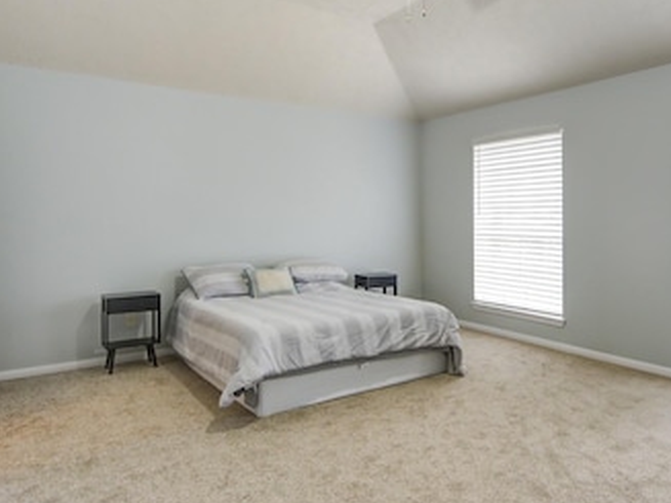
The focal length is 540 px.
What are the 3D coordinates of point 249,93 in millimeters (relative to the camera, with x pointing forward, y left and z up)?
(5677, 797, 1587)

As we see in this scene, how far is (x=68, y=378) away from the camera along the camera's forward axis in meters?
4.89

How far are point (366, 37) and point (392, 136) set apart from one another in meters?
1.55

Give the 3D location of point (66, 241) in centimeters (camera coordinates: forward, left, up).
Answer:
(515, 215, 10)

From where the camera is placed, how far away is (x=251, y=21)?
4.77 m

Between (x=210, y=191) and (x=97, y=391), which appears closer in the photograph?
(x=97, y=391)

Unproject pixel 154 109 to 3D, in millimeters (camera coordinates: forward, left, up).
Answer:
(5393, 1571, 1308)

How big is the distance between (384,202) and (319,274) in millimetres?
1402

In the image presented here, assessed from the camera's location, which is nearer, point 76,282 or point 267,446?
point 267,446

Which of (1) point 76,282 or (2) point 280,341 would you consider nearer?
(2) point 280,341

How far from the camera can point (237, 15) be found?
4.70m

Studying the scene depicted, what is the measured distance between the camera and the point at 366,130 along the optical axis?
6.36 meters

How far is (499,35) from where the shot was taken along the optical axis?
4.36 m

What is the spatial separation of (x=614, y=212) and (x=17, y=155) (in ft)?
16.1

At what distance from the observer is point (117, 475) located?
9.94 ft

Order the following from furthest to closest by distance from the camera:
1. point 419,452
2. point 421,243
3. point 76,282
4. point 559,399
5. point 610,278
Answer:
point 421,243
point 76,282
point 610,278
point 559,399
point 419,452

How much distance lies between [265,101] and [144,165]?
1319 mm

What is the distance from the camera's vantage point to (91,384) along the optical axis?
15.4 feet

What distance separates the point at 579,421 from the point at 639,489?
0.84 meters

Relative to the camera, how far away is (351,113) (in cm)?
626

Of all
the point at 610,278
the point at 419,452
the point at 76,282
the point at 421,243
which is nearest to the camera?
the point at 419,452

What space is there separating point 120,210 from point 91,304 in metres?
0.84

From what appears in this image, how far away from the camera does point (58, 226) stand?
512 cm
